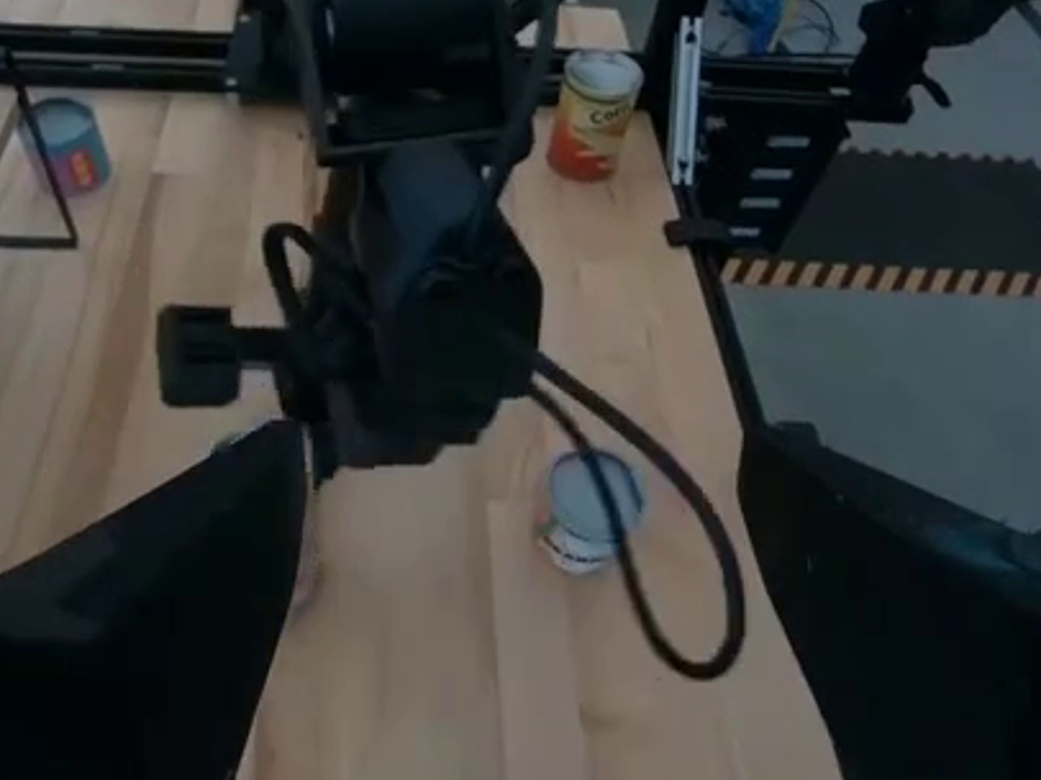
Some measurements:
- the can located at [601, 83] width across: 2.6 inches
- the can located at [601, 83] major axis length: 4.4 inches
